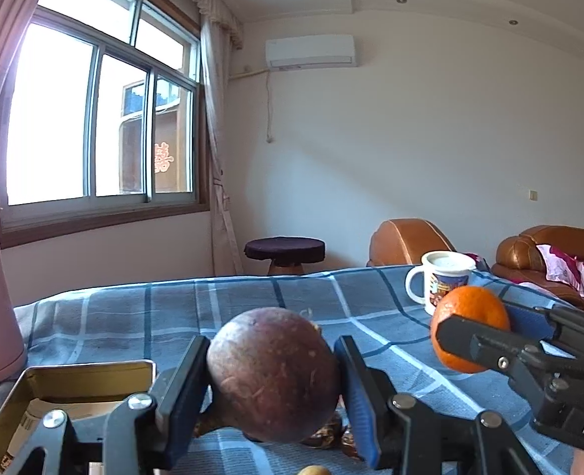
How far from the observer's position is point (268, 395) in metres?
0.08

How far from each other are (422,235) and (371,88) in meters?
1.59

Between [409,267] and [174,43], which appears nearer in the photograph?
[409,267]

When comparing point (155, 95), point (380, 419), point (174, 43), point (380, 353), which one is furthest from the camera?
point (174, 43)

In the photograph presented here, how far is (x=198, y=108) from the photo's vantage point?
7.427ft

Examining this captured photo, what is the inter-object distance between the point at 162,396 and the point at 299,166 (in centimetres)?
260.8

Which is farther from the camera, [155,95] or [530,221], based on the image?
[530,221]

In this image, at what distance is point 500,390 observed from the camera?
254mm

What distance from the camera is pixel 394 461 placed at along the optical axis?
5.9 centimetres

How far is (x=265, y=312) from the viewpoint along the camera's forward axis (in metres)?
0.10

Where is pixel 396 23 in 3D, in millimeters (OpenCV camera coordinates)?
(1008, -2042, 2241)

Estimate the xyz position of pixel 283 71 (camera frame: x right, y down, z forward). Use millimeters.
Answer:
(-60, -1519, 2495)

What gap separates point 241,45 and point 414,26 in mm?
1671

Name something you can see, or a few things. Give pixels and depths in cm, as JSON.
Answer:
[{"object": "open tin", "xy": [32, 402], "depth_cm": 18.6}, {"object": "purple passion fruit", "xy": [274, 374], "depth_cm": 8.3}]

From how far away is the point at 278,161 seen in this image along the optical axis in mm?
2623

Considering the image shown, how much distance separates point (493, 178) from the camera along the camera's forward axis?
2276 mm

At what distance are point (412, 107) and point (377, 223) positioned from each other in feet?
3.56

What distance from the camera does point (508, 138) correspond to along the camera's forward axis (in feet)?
7.19
